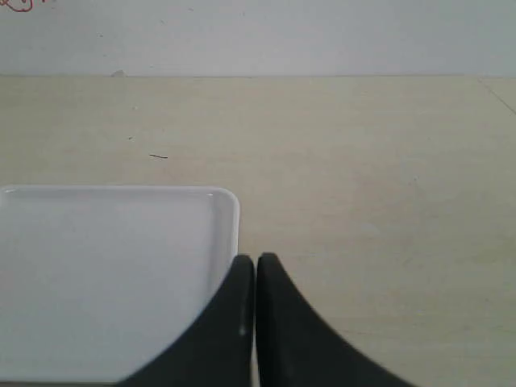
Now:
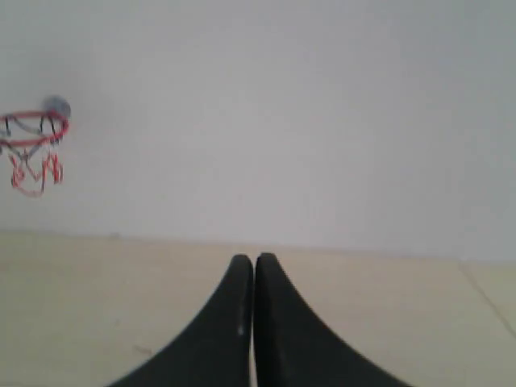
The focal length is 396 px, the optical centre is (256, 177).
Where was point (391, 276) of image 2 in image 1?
[406, 88]
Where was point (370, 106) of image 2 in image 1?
out of view
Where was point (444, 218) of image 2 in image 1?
[467, 20]
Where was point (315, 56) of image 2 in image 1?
out of view
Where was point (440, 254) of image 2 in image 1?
[459, 65]
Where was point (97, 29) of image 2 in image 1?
out of view
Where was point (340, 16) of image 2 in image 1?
out of view
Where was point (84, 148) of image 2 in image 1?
out of view
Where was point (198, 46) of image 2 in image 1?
out of view
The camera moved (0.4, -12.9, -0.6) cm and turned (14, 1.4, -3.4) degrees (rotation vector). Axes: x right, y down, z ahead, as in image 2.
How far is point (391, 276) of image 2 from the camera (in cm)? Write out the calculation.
Same point in image 1: (406, 88)
Lens distortion: small
Without the rotation = (406, 88) rotated by (-14, -1.4, 3.4) degrees = (394, 195)
Disparity in y = 195 − 276 = -81 px
Pixels from centre = 195 − 177 = 18 px
Depth = (focal length × move down − pixels from centre × move ahead) ÷ disparity = (396 × (-12.9) − 18 × (-0.6)) ÷ (-81) = (-5108.4 − (-10.8)) ÷ (-81) = -5097.6 ÷ (-81) = 62.9 cm
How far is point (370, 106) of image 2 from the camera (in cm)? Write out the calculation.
Same point in image 1: out of view, so can't triangulate
Depth ≈ 57.1 cm
